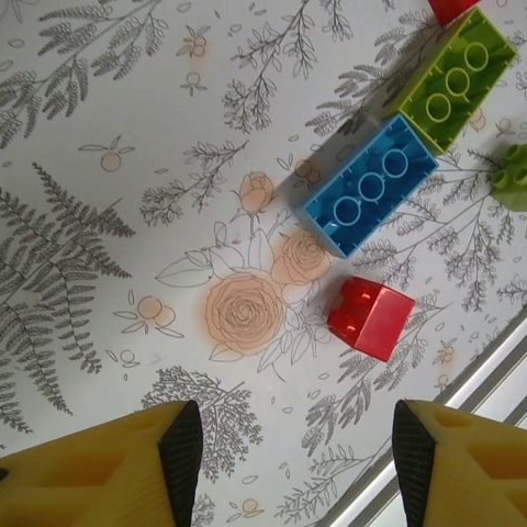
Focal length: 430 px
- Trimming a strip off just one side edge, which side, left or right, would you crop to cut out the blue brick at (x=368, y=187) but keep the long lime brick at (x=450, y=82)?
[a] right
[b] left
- [b]
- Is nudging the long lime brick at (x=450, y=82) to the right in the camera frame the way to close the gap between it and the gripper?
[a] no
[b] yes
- [a]
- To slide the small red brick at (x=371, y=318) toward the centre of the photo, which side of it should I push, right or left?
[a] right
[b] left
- [a]
